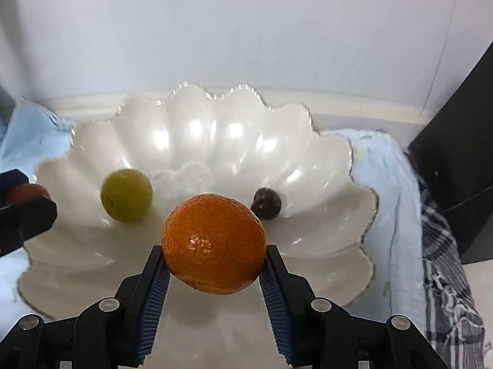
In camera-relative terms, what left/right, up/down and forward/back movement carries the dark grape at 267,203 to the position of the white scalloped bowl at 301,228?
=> 2.8 cm to the right; 2.0 cm down; 1.2 cm back
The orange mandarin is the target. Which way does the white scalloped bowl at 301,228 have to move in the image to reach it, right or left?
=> left
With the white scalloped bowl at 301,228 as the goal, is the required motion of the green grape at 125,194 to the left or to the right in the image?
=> right
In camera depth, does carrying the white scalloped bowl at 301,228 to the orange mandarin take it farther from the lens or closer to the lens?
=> closer
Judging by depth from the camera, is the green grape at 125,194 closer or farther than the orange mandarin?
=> farther
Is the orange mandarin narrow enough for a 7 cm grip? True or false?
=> true
